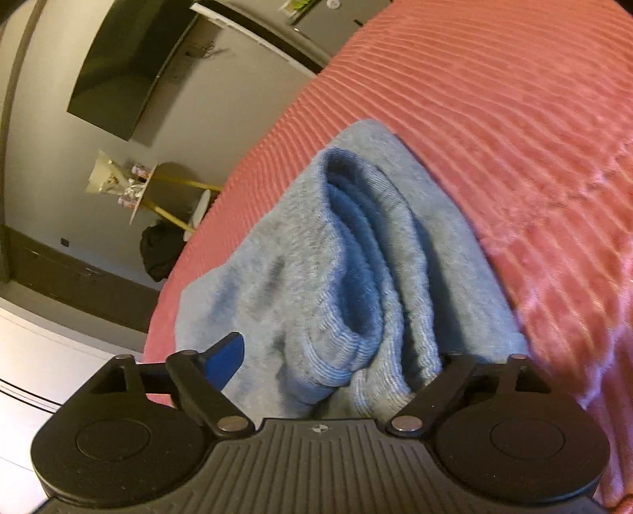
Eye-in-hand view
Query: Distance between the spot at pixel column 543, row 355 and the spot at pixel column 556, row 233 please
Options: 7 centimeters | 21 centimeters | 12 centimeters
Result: 7 centimeters
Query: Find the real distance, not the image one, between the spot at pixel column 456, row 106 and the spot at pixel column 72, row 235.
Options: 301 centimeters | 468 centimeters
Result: 301 centimeters
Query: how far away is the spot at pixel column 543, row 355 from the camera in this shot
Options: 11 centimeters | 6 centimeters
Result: 11 centimeters
